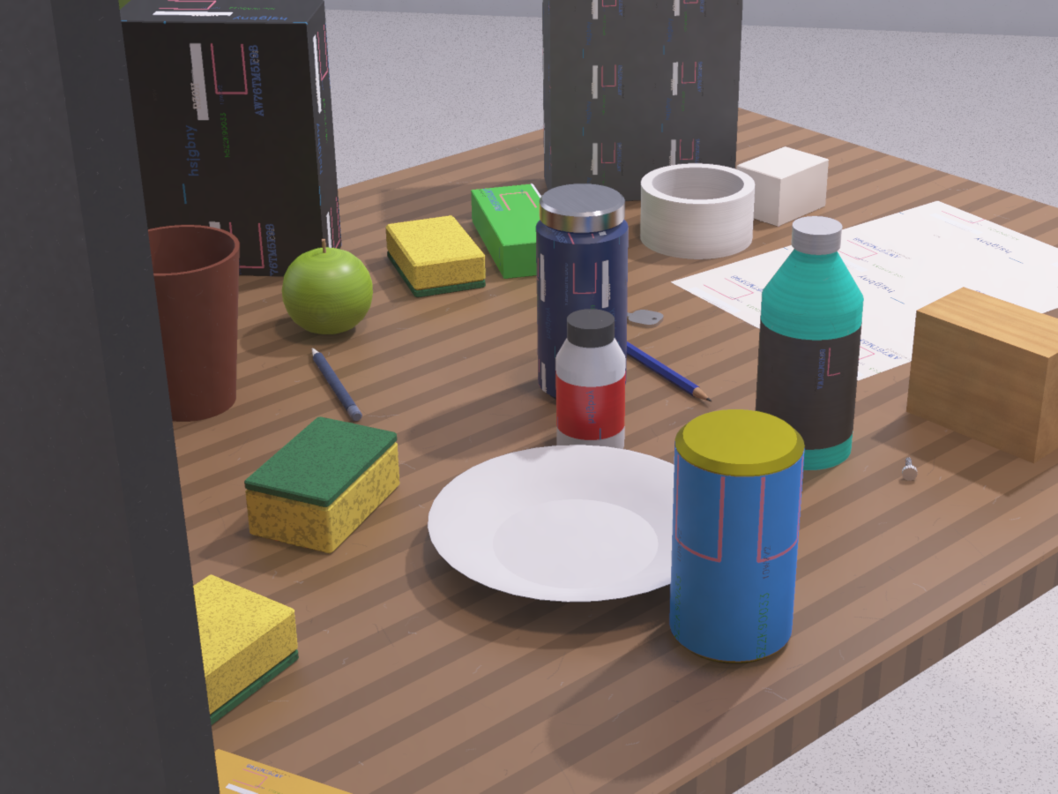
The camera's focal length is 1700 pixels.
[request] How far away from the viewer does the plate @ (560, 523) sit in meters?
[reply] 1.02
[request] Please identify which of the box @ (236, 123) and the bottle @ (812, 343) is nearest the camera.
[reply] bottle
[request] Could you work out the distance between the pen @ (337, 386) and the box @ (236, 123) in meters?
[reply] 0.26
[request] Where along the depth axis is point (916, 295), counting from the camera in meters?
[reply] 1.31
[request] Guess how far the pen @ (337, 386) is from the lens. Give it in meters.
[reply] 1.18
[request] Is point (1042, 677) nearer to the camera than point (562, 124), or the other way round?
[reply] point (562, 124)
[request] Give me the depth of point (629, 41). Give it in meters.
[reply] 1.43
